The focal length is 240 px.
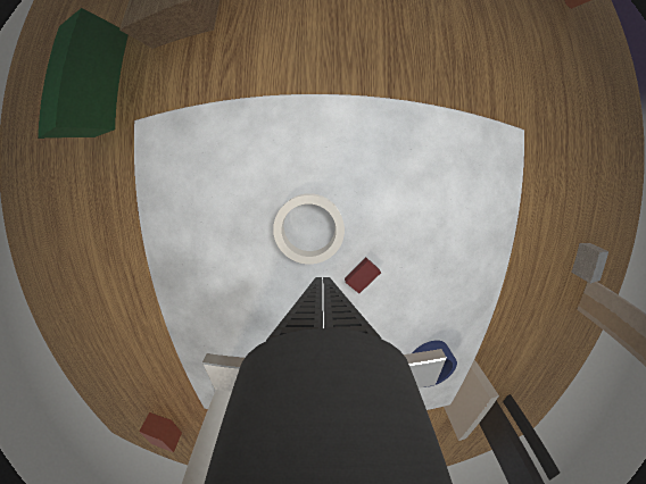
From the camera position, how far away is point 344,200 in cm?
34.3

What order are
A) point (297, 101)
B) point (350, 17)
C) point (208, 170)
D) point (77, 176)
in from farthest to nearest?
1. point (77, 176)
2. point (350, 17)
3. point (208, 170)
4. point (297, 101)

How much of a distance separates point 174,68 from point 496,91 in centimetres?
187.6

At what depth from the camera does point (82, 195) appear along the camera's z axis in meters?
1.123

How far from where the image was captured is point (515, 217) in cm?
35.1

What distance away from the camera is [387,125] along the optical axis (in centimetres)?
31.0

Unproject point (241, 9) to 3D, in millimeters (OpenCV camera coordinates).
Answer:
(-457, -1282, 833)

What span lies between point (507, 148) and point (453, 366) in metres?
0.431

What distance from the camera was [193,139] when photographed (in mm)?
310

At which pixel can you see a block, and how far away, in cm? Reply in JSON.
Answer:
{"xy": [362, 275], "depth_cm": 36.1}

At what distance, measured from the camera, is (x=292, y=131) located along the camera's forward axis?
312 mm

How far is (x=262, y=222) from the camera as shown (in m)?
0.351

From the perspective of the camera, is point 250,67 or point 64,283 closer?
point 250,67

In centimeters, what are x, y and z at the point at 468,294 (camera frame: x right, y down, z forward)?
(27.8, 10.2, 39.8)

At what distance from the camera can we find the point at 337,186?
1.106 feet

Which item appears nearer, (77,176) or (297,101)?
(297,101)

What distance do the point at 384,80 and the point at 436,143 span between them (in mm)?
957

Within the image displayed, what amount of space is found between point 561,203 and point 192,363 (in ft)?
7.552
